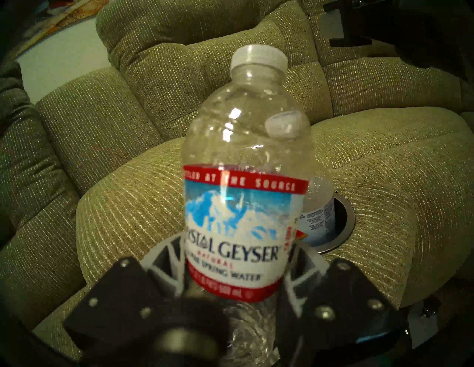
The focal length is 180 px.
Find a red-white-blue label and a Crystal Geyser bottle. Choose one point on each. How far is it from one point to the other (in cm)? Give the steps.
Red-white-blue label: pixel (242, 214), depth ≈ 6.9 cm
Crystal Geyser bottle: pixel (247, 152), depth ≈ 8.0 cm
Difference in the image plane ≈ 2.6 cm
Depth difference = 8.0 − 6.9 = 1.1 cm
Straight-line distance = √(difference in the image plane² + depth difference²) = √(2.6² + 1.1²) = 2.8 cm
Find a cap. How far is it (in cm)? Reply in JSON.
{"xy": [250, 54], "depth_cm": 9.2}
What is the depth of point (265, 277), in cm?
7.3
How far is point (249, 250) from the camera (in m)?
0.070
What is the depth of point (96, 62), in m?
0.641
